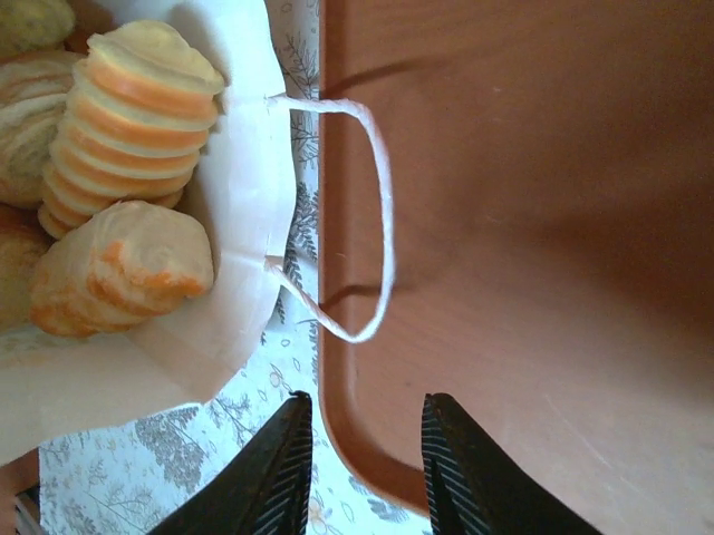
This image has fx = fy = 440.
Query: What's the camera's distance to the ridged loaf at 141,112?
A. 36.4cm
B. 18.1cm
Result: B.
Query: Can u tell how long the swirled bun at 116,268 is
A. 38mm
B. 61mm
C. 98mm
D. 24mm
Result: C.
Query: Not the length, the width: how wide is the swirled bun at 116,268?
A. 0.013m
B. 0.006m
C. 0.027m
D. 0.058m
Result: D.
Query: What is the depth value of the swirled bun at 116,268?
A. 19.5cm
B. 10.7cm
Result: A.
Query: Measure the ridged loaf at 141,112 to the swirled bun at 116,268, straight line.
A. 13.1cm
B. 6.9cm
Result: B.
